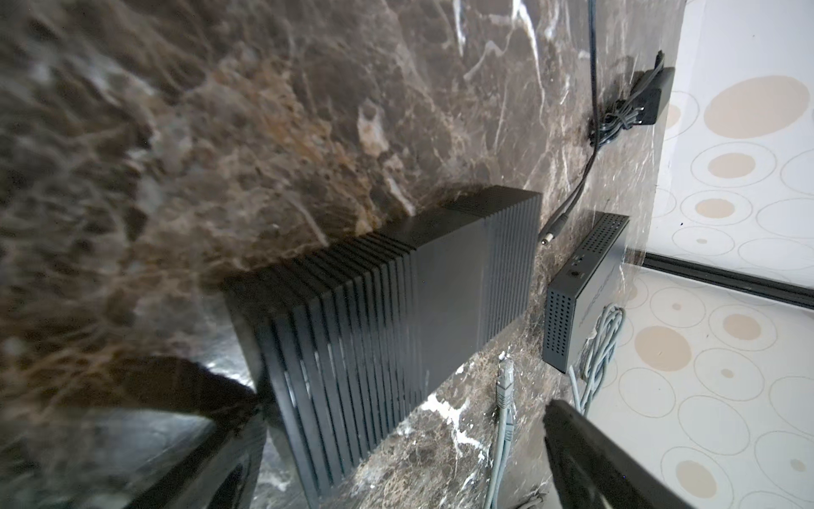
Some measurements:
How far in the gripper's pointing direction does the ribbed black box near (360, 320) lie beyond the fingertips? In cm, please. 0.5 centimeters more.
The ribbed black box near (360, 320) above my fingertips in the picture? Yes.
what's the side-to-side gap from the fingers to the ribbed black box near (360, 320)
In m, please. 0.012 meters to the left.
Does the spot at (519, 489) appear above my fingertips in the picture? No.
